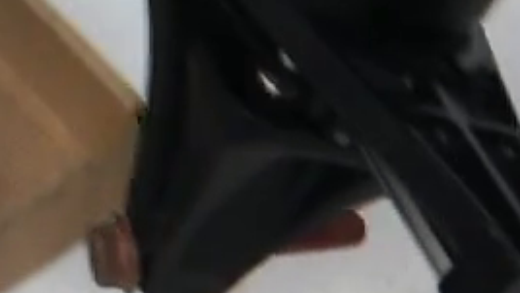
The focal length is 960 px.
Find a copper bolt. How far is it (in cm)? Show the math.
Position in the image: (113, 245)
Opposite edges: (109, 221), (119, 288)
Size in pixels = √((119 − 109)² + (288 − 221)²) = 68 px
True size ≈ 1.6 cm
Depth = focal length × true size ÷ size in pixels = 960 × 1.6 ÷ 68 = 22.6 cm
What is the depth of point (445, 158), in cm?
15.9
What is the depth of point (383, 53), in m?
0.171
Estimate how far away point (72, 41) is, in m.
0.318
